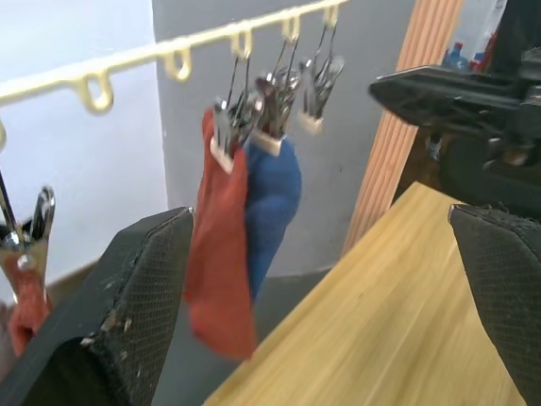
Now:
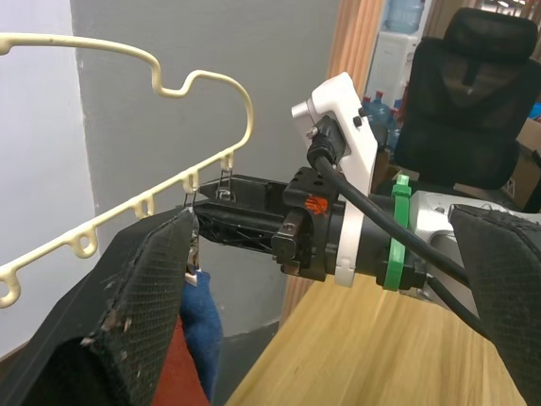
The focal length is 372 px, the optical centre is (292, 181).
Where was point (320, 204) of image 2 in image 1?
moved
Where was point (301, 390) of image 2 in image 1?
[366, 315]
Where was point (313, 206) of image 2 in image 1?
moved
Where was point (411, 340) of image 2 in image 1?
hidden
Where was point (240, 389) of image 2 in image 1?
[302, 305]
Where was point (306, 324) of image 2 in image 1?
[373, 254]
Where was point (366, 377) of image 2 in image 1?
[436, 313]
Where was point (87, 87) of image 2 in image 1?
[161, 12]
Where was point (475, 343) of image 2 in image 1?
out of view
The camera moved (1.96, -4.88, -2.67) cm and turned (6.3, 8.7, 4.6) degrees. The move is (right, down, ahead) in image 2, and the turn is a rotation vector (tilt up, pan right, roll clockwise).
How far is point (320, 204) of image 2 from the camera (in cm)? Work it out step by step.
Same point in image 1: it moved, so can't triangulate
Depth ≈ 19.5 cm
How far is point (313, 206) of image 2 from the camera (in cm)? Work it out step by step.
Same point in image 1: it moved, so can't triangulate
Depth ≈ 19.6 cm
